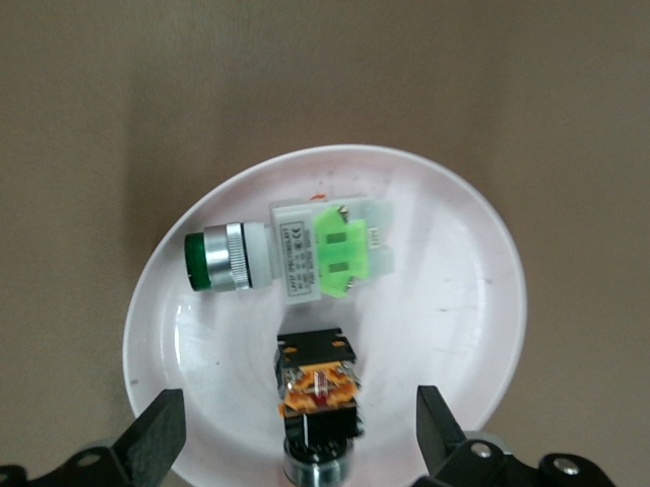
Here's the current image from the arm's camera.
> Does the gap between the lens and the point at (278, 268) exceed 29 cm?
no
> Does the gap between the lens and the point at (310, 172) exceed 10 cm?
yes
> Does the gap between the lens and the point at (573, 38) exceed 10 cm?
yes
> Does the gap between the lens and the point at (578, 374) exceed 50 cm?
no
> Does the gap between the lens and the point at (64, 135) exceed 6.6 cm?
yes
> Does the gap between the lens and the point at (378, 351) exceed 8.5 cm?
yes
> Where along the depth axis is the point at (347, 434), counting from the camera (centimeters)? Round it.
18 cm
